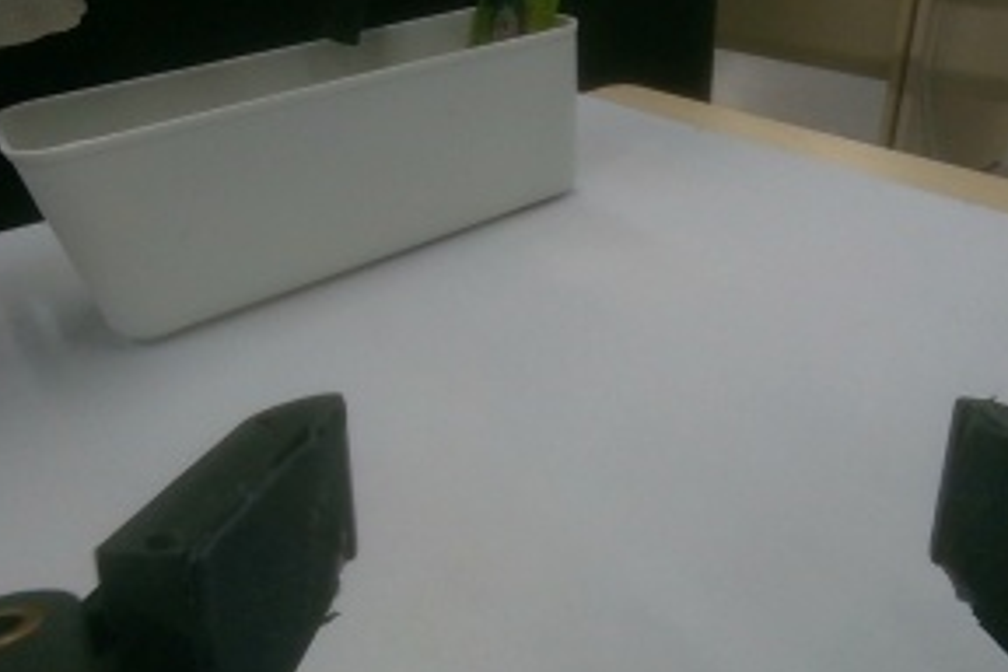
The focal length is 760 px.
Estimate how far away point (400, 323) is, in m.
0.354
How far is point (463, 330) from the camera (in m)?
0.346
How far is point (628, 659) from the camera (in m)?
0.205
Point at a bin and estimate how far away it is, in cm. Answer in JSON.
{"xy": [306, 159], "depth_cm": 35.1}
